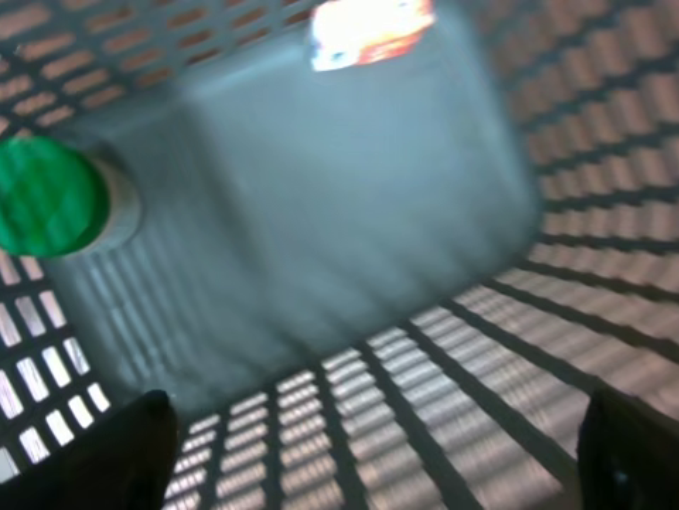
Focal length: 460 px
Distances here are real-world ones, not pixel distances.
* **Distance (the point at 528,257, the point at 351,122):** 0.172 m.
* **the point at 130,187 depth:** 0.328 m.
* **farther object (the point at 599,255 | the point at 351,122):** The point at 351,122.
* **which farther the point at 542,176 vs the point at 286,482:** The point at 542,176.
* **depth offset the point at 528,257 relative to the point at 212,20:** 0.069 m.
* **Euclidean the point at 542,176–the point at 130,187:** 0.303 m.
